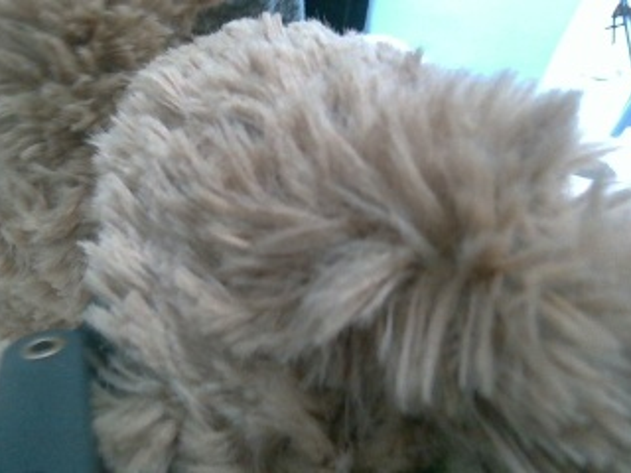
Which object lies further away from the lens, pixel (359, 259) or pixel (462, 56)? pixel (462, 56)
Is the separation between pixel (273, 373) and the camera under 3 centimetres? no
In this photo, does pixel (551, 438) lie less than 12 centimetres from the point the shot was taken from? yes
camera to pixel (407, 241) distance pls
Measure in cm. approx. 6.9 centimetres
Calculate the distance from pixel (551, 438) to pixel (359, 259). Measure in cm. approx. 3.7 centimetres
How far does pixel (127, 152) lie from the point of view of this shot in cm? approx. 7.9 centimetres
